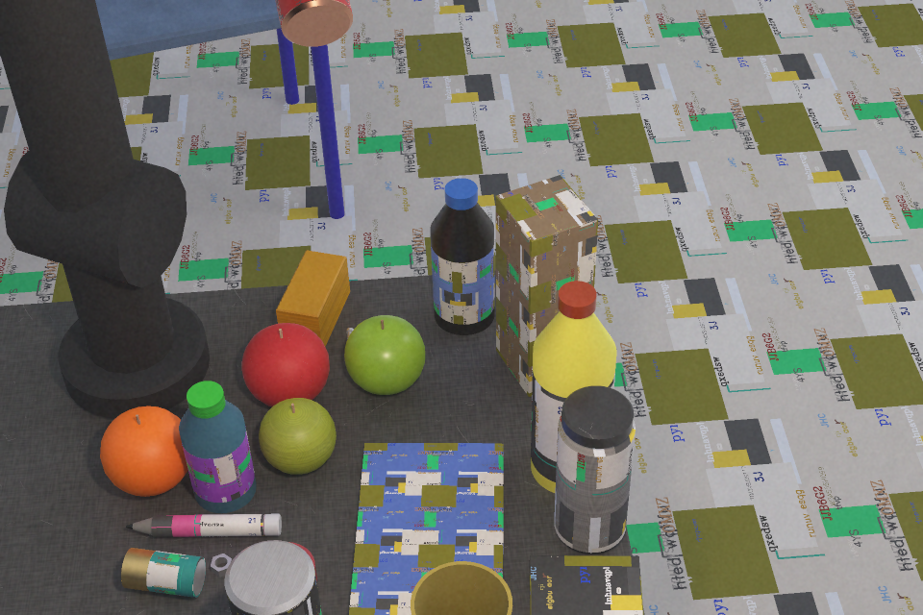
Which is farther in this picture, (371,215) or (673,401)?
(371,215)

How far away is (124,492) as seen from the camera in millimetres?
1251

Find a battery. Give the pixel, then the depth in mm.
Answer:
(163,572), 1153 mm

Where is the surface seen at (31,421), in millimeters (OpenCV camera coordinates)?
(-396, 105, 1314)

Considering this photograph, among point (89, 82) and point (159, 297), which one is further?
point (159, 297)

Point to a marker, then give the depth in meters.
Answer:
(210, 526), 1.203 meters

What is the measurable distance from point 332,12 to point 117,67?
1.71 metres

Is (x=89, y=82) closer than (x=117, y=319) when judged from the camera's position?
Yes

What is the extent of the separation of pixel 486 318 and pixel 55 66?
1.608 feet

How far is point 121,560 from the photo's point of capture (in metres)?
1.20

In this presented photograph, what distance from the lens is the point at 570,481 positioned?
113.5 centimetres

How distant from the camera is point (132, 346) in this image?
1.29 meters

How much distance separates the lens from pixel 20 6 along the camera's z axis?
1.03 meters

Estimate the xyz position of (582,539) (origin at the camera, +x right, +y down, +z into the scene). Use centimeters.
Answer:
(10.0, 19.2, 117.7)

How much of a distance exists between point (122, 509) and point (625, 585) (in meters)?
0.44

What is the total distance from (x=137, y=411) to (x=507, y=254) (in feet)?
1.14

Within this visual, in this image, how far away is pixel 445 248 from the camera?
4.294 feet

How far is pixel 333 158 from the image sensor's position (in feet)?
8.39

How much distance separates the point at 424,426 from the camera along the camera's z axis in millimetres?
1299
